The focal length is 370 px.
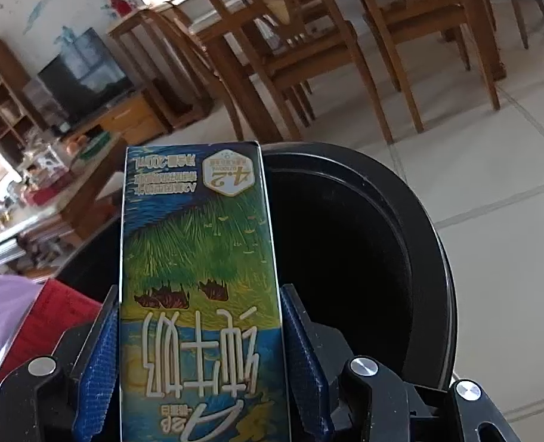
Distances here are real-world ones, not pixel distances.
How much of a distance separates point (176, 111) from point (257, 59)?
205.6cm

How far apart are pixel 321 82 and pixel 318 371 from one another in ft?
8.46

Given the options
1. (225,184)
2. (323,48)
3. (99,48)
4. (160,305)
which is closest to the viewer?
(160,305)

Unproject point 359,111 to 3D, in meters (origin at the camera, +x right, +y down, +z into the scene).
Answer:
(0.483, -0.570, 1.885)

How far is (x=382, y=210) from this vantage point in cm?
17.8

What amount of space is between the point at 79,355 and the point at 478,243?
1.14 meters

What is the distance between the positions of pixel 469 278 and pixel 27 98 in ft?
14.07

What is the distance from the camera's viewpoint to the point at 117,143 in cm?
210.4

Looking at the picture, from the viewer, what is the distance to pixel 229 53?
1716 millimetres

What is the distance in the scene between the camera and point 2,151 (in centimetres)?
354.6

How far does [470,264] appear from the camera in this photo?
0.96 meters

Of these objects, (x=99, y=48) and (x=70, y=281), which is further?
(x=99, y=48)

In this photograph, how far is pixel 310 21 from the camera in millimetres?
1386

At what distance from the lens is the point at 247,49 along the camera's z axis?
137.6 centimetres

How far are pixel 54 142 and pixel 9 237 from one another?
25.66 inches

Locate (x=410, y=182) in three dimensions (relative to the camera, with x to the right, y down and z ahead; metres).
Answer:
(0.526, -0.139, 1.324)

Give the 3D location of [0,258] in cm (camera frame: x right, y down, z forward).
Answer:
(-170.8, 26.0, 188.5)

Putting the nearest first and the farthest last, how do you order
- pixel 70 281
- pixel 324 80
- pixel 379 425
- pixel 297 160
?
pixel 379 425, pixel 297 160, pixel 70 281, pixel 324 80

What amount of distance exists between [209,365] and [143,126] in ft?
11.25

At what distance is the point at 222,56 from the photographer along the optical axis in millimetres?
1667

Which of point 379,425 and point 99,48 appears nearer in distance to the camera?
point 379,425

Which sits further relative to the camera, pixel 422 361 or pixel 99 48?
pixel 99 48

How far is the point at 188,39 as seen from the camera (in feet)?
6.26
